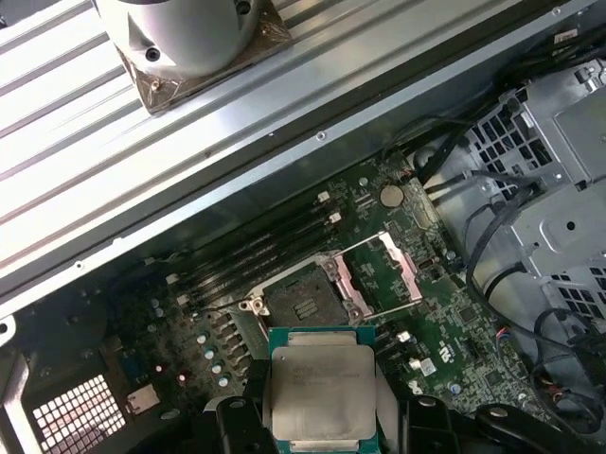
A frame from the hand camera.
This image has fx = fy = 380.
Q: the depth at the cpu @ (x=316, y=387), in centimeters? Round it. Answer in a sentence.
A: In camera coordinates, the cpu @ (x=316, y=387) has a depth of 15 centimeters.
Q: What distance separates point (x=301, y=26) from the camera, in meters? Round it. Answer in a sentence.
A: Point (x=301, y=26) is at a depth of 0.37 meters.
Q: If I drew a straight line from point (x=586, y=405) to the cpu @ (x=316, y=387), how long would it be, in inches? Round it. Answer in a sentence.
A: The straight-line distance between point (x=586, y=405) and the cpu @ (x=316, y=387) is 11 inches.
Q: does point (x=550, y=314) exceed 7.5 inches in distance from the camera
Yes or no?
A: yes
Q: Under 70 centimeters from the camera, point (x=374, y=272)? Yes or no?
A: yes
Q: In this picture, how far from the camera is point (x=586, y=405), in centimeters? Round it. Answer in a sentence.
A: Along the camera's viewing axis, point (x=586, y=405) is 30 centimeters out.
